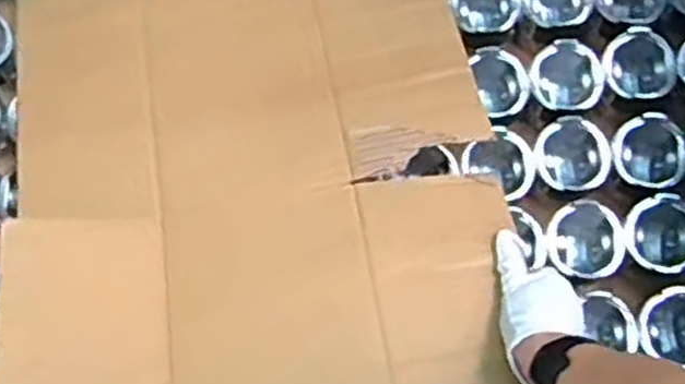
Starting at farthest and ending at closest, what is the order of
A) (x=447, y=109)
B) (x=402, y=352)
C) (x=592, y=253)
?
1. (x=592, y=253)
2. (x=447, y=109)
3. (x=402, y=352)

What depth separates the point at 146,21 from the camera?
91.2 centimetres

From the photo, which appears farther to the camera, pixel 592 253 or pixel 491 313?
pixel 592 253

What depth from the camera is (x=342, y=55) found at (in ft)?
2.817

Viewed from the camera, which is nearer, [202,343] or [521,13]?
[202,343]

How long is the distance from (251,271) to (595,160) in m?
0.401

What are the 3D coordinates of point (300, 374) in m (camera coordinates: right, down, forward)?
(-0.036, 0.158, 0.718)

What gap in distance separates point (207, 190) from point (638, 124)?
0.458 metres

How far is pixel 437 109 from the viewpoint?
817 millimetres

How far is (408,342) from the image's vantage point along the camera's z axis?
714mm

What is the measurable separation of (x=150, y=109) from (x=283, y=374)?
32.3 centimetres

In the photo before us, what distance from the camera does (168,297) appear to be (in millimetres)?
762

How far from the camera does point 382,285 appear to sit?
0.738 meters

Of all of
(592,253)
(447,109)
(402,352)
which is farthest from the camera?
(592,253)

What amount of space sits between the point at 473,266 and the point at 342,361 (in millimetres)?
143

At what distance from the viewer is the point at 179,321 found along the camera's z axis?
2.464 ft

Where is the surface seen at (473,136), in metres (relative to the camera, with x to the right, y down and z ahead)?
(0.127, -0.054, 0.809)

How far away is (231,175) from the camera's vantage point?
0.827 meters

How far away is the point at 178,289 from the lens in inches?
30.24

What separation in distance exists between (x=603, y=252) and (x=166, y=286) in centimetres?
45.8

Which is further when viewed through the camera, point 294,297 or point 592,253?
point 592,253

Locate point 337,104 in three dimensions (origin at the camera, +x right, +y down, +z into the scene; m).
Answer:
(-0.005, -0.088, 0.835)

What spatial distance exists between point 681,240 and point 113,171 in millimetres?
596
